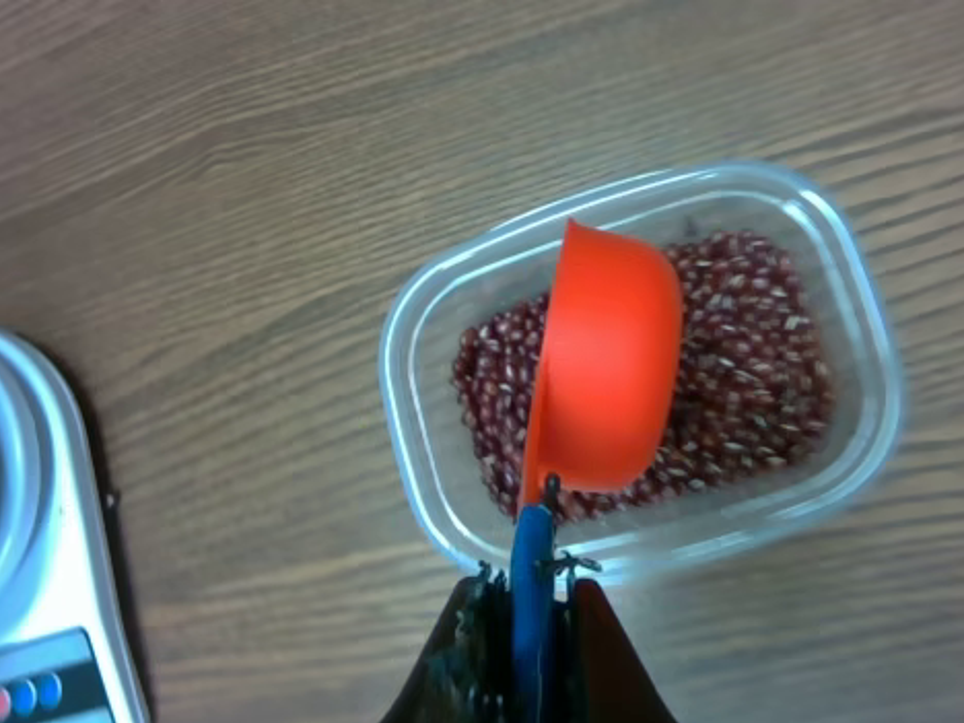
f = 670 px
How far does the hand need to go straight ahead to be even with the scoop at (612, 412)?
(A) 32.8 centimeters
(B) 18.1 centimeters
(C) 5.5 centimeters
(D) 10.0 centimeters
C
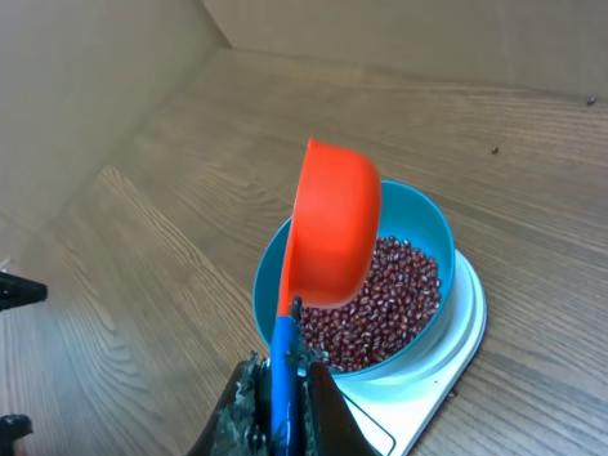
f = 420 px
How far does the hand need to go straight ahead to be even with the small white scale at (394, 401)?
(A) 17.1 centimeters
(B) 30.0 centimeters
A
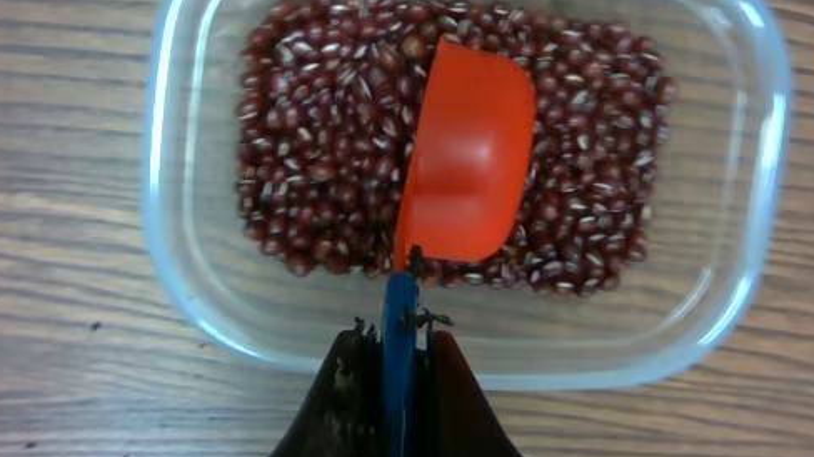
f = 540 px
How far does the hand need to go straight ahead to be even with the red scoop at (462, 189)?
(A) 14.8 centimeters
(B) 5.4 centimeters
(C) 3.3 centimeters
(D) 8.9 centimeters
B
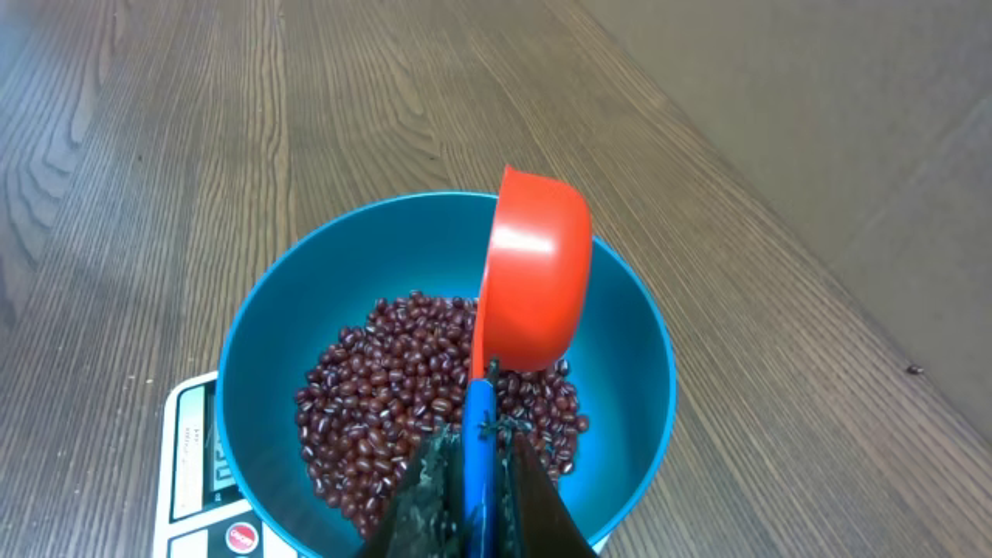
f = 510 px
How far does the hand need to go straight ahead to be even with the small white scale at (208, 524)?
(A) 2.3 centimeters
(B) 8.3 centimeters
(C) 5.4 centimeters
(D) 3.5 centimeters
B
